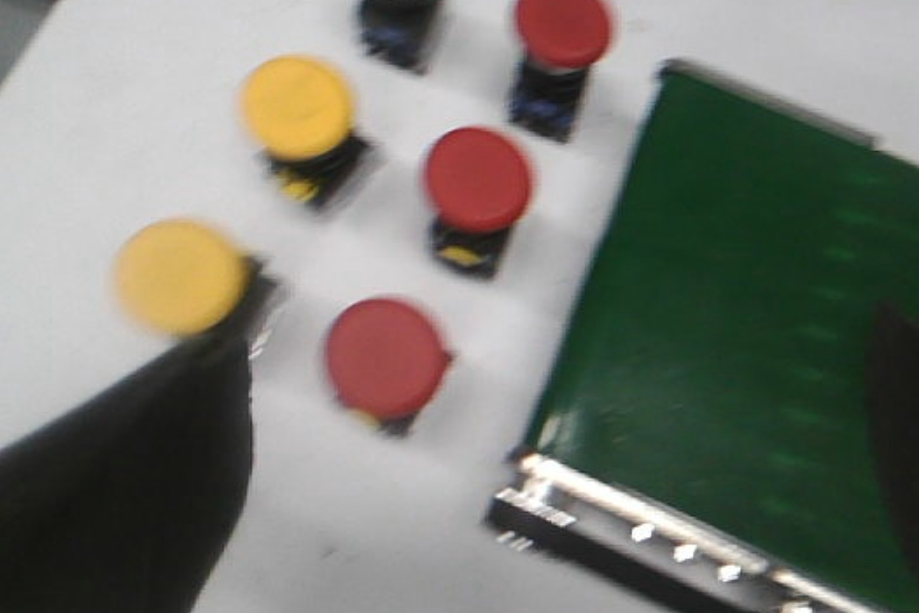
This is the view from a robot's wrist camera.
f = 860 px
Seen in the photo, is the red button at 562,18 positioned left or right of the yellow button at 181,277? Right.
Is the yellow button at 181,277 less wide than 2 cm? No.
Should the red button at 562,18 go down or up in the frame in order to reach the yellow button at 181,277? Down.
